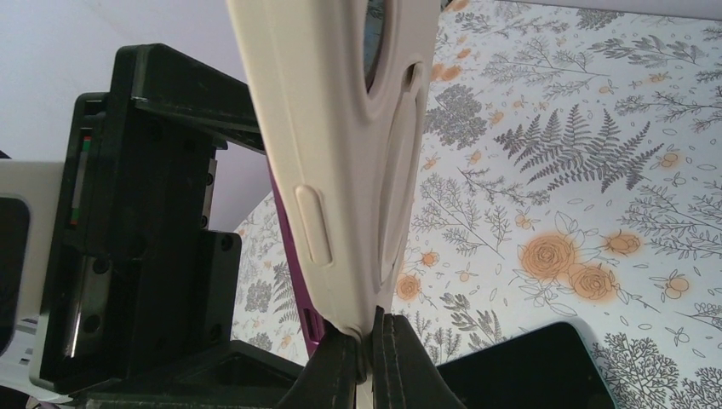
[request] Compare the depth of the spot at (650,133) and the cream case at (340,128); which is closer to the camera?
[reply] cream case at (340,128)
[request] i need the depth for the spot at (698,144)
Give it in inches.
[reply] 11.4
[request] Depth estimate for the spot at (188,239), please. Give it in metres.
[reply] 0.150
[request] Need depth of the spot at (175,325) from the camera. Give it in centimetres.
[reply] 14.7
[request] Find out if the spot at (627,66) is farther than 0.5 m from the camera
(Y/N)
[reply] N
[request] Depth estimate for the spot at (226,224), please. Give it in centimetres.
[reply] 77.7
